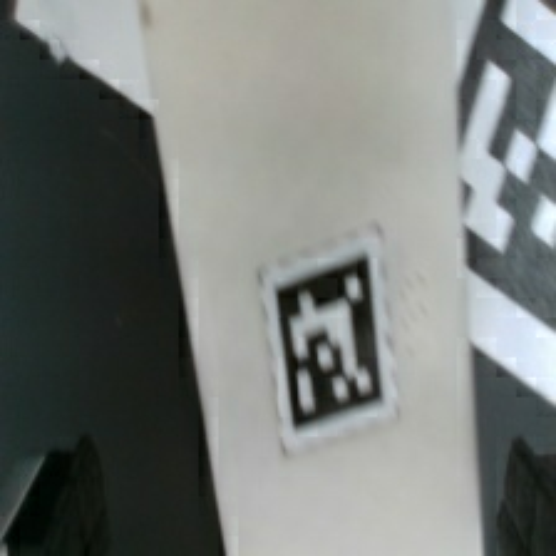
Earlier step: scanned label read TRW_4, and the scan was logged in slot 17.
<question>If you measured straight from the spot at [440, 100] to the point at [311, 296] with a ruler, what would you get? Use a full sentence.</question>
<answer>The point at [311, 296] lies at a distance from the spot at [440, 100] of about 4 centimeters.</answer>
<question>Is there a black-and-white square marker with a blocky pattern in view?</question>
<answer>Yes, there is a marker with a blocky black-and-white pattern.</answer>
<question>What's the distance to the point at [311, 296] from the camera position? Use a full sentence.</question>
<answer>The distance between the lens and the point at [311, 296] is 9 centimeters.</answer>
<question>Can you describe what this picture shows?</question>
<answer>A blurry close-up shows a long off-white object bearing a small black-and-white coded marker, with a dark surface on the left and part of a larger black-and-white pattern on the right.</answer>
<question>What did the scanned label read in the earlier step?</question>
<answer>The scanned label read TRW_4.</answer>
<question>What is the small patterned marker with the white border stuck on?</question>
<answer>A long off-white surface.</answer>
